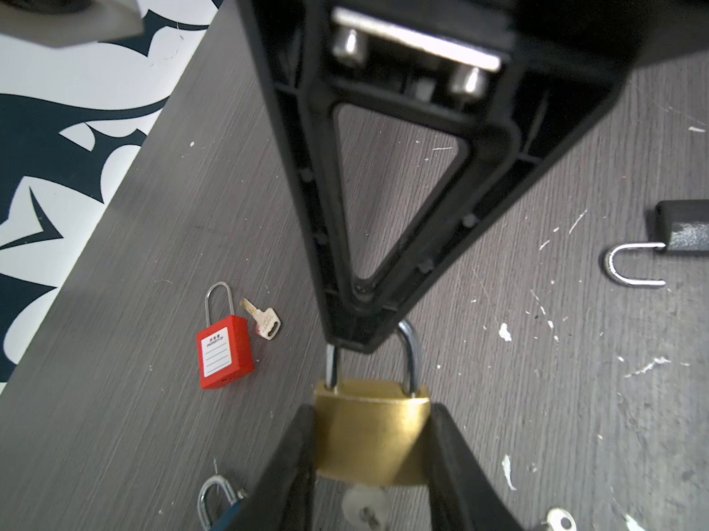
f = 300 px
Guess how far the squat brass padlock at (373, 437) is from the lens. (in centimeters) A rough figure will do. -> 9
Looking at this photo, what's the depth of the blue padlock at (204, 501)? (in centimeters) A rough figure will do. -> 24
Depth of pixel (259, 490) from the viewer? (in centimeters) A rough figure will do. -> 7
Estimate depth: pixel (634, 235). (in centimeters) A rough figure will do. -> 19
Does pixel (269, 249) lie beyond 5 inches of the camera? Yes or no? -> yes
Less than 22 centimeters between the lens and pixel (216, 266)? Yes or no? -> no
